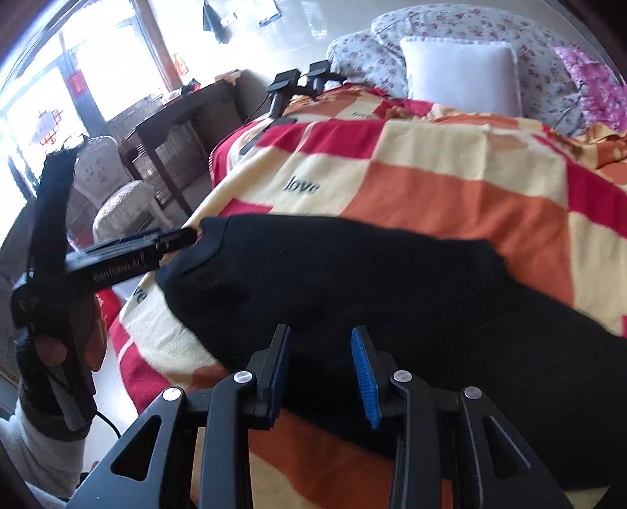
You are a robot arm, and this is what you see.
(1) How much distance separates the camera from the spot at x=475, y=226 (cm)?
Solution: That's 18.3 cm.
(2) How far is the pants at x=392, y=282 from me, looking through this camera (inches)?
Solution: Approximately 6.1 in.
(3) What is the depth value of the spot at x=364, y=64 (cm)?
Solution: It's roughly 67.2 cm from the lens.
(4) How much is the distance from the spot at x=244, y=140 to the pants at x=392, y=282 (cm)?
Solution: approx 58.7 cm
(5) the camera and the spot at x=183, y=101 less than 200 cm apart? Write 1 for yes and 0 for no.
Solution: 1
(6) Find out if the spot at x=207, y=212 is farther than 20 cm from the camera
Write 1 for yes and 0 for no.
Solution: 1
